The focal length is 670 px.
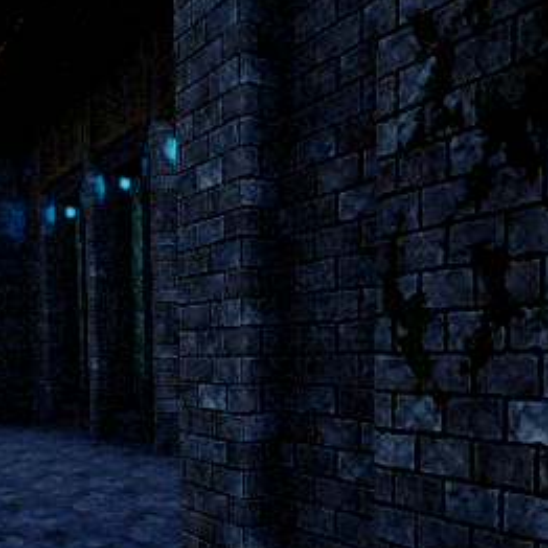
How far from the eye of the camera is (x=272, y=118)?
4.58m

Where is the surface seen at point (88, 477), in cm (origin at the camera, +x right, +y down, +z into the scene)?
(-264, 290, 892)

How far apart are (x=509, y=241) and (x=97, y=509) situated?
5.75 m

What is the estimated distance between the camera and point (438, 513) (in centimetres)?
300

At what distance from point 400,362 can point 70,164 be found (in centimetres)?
1341

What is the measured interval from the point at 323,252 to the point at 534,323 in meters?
1.62

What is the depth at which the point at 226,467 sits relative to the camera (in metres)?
4.31

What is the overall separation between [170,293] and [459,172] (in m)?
9.05

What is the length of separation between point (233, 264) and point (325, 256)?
24.2 inches

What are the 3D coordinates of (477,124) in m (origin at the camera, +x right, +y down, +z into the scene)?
(0.81, -0.57, 3.08)

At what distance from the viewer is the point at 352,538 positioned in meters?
3.78

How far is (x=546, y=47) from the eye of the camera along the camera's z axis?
288 cm

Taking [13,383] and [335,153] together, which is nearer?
[335,153]

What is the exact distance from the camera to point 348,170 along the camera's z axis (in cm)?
407

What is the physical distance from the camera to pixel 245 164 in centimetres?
442

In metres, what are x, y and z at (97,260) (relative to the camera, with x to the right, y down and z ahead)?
(-3.79, -0.22, 14.15)

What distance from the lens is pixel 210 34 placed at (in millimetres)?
4770

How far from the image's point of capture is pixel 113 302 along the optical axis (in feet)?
44.6

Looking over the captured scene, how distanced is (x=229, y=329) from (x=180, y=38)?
2.12 m
